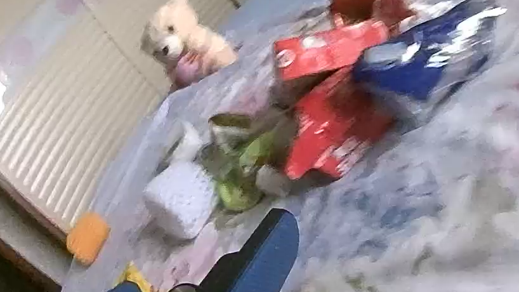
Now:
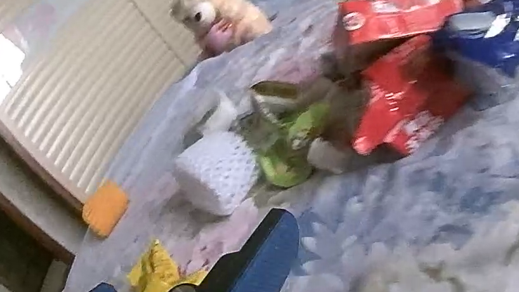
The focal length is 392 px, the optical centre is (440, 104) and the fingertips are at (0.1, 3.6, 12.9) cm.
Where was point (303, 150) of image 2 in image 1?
[252, 176]
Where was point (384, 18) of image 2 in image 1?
[314, 53]
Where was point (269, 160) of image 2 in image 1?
[226, 187]
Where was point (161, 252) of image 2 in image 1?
[138, 276]
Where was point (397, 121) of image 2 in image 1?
[325, 148]
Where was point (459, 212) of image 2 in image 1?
[379, 229]
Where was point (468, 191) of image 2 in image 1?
[388, 209]
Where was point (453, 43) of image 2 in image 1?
[367, 75]
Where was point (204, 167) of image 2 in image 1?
[168, 195]
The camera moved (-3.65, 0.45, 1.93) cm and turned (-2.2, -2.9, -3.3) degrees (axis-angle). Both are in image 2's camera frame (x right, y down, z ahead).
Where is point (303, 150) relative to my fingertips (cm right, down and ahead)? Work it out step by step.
Same point in image 1: (252, 176)
Lens distortion: too large to triangulate
Depth ≈ 26.5 cm
Right of the camera ≈ -9.7 cm
Down from the camera ≈ 3.2 cm
From the fingertips = (right, down, depth) − fingertips = (-9.7, 3.2, 26.5) − (0.1, 3.6, 12.9) = (-9.8, -0.4, 13.6) cm
Between the fingers? no
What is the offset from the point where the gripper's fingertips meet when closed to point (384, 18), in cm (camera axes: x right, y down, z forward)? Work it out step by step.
Same point in image 1: (314, 53)
Lens distortion: too large to triangulate
Depth ≈ 24.1 cm
Right of the camera ≈ -3.5 cm
Down from the camera ≈ -5.5 cm
From the fingertips = (right, down, depth) − fingertips = (-3.5, -5.5, 24.1) − (0.1, 3.6, 12.9) = (-3.6, -9.1, 11.2) cm
Between the fingers? no
